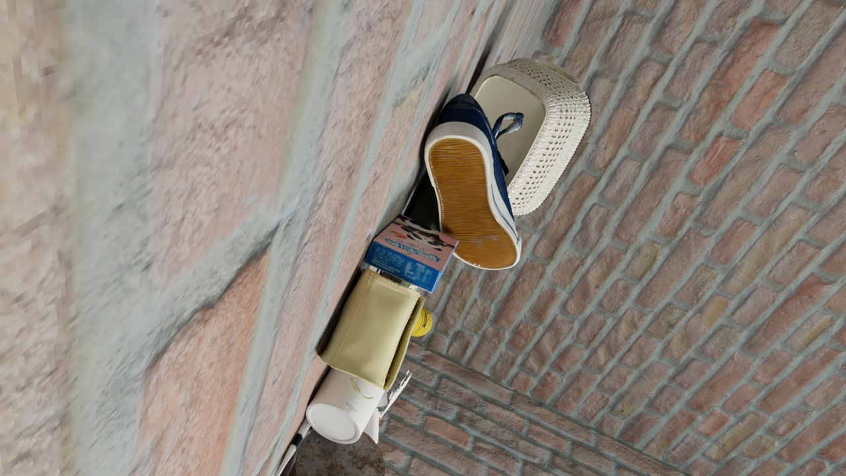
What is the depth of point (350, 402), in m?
0.79
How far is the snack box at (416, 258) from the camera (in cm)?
75.0
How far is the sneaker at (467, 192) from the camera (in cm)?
81.5
